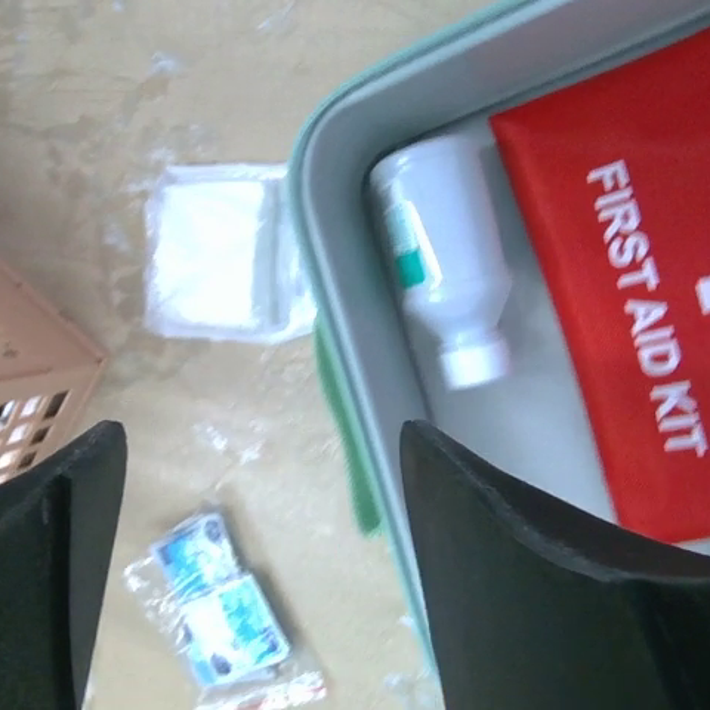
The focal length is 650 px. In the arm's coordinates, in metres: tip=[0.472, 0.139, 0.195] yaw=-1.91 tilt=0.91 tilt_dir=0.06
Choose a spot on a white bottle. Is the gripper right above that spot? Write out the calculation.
White bottle: at (429, 185)
Spot straight below the gripper: (431, 370)
Offset right in the image: about 0.009 m
Offset up in the image: about 0.077 m
Image right, in the arm's axes = (cos(yaw), sin(yaw)) = (cos(-1.91), sin(-1.91)) = (-0.333, -0.943)
Image up, in the arm's axes = (-sin(yaw), cos(yaw)) = (0.943, -0.333)
Move = offset right * image right + offset up * image up = 0.009 * (-0.333, -0.943) + 0.077 * (0.943, -0.333) = (0.070, -0.034) m
New position = tip + move = (0.472, 0.139) + (0.070, -0.034) = (0.542, 0.105) m
Length of the move = sqrt(0.070^2 + (-0.034)^2) = 0.078 m
Lined up (within 0.02 m)? 0.078 >= 0.02, so no
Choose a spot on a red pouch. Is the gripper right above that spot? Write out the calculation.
Red pouch: at (694, 163)
Spot straight below the gripper: (431, 370)
Offset right in the image: about 0.101 m
Offset up in the image: about 0.081 m
Image right, in the arm's axes = (cos(yaw), sin(yaw)) = (cos(-1.91), sin(-1.91)) = (-0.333, -0.943)
Image up, in the arm's axes = (-sin(yaw), cos(yaw)) = (0.943, -0.333)
Move = offset right * image right + offset up * image up = 0.101 * (-0.333, -0.943) + 0.081 * (0.943, -0.333) = (0.043, -0.122) m
New position = tip + move = (0.472, 0.139) + (0.043, -0.122) = (0.515, 0.017) m
Length of the move = sqrt(0.043^2 + (-0.122)^2) = 0.129 m
Lined up (within 0.02 m)? 0.129 >= 0.02, so no
